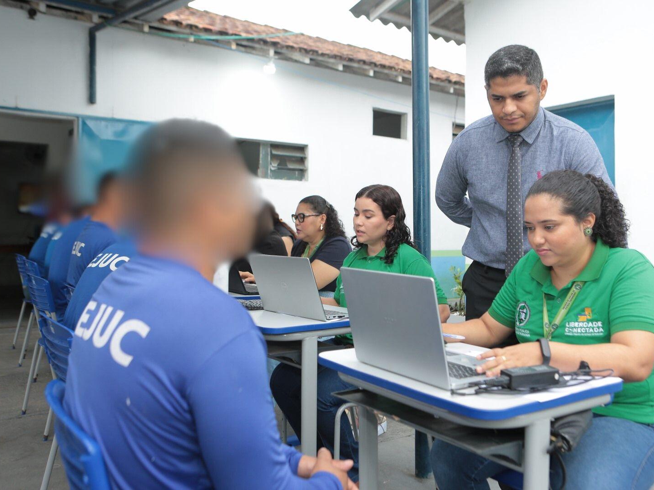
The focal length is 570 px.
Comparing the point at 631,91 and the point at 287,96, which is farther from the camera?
the point at 287,96

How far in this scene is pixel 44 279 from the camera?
10.6 ft

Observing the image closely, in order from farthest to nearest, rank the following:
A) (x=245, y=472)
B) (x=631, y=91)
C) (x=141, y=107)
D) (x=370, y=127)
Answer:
1. (x=370, y=127)
2. (x=141, y=107)
3. (x=631, y=91)
4. (x=245, y=472)

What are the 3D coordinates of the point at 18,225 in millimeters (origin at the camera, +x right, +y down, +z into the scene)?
(-2121, -133, 3946)

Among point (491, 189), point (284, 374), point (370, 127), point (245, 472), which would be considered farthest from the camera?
point (370, 127)

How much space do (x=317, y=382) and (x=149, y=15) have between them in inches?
191

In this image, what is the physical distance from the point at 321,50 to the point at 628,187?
14.2 feet

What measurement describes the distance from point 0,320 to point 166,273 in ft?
24.9

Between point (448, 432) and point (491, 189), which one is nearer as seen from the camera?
point (448, 432)

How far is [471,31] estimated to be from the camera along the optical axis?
5.56 m

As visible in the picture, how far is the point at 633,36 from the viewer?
4312 millimetres

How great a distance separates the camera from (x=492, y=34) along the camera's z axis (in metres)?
5.33

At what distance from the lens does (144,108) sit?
245 inches

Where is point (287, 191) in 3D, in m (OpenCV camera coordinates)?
(-0.50, -0.68, 7.23)

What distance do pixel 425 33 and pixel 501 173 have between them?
1.06m

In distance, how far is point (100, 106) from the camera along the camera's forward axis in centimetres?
603

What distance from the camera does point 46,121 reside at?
6.37 metres

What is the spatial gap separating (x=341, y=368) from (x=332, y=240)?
6.29 feet

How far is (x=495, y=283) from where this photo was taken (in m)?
2.37

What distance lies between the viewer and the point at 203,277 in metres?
0.90

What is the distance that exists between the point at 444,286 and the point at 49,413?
6417 millimetres

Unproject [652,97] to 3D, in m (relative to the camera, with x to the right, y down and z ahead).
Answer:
(2.42, -1.09, 4.21)

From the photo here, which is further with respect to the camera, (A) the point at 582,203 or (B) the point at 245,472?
(A) the point at 582,203
